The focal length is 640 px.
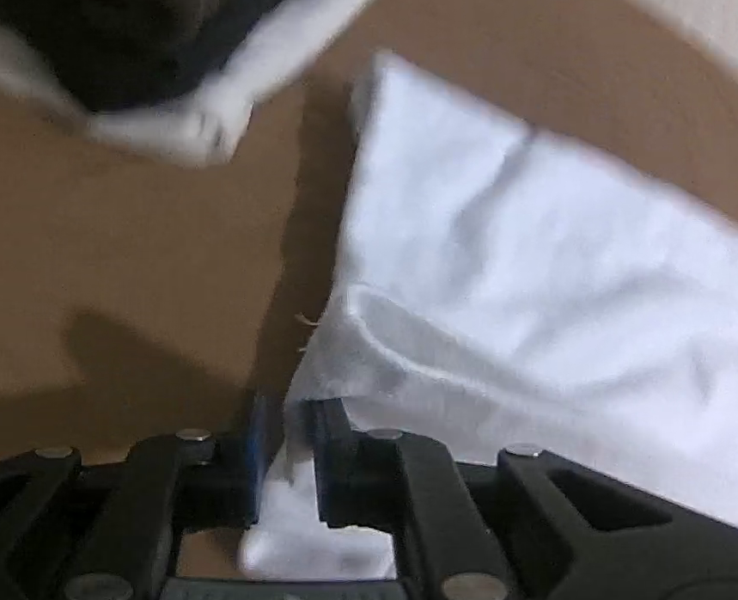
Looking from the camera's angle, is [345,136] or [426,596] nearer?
[426,596]

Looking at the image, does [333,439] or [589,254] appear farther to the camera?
[589,254]

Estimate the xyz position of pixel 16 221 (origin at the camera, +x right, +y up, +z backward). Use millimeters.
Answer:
(-142, 31, -230)

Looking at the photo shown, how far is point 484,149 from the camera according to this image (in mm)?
362

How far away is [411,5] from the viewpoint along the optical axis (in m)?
0.460

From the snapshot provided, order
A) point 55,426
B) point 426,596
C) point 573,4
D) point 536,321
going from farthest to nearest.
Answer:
point 573,4, point 536,321, point 55,426, point 426,596

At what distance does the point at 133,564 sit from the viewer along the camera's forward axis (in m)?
0.066

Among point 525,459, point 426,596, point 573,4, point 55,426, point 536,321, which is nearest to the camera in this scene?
point 426,596

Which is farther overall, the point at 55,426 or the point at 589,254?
the point at 589,254

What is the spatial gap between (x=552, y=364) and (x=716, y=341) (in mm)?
149

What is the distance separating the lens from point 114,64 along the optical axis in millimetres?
233

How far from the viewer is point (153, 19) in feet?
0.746

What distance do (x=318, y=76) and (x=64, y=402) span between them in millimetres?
245

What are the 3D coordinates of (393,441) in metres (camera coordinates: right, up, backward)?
(0.004, -0.024, -0.108)

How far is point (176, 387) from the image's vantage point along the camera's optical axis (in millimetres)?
221

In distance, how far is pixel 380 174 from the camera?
0.313 metres

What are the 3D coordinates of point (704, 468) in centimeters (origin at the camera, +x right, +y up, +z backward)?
(17.6, -8.7, -29.2)

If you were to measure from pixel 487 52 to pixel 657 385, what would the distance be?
28.5cm

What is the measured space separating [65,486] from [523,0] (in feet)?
1.999

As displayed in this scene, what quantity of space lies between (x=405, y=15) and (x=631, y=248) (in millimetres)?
236

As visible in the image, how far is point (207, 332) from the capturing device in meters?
0.239

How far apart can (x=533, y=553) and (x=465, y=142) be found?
12.05 inches

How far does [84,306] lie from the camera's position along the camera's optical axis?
0.223m
